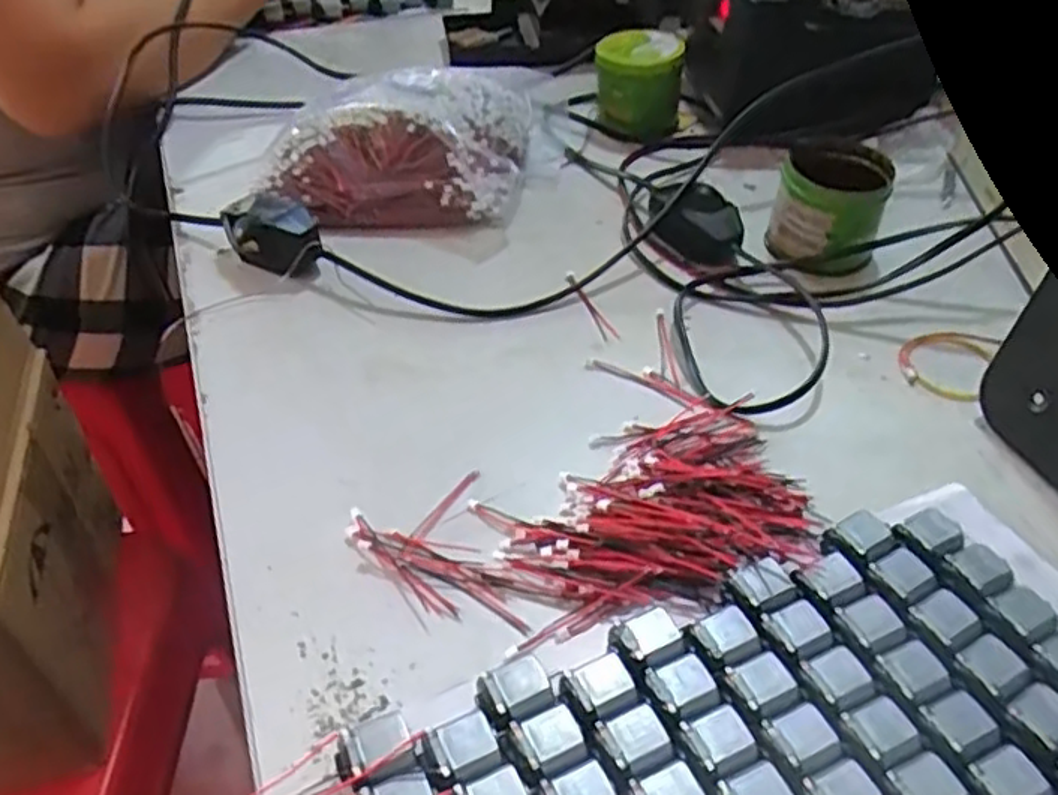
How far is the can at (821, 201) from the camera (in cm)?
46.2
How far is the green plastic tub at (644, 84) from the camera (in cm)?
57.9
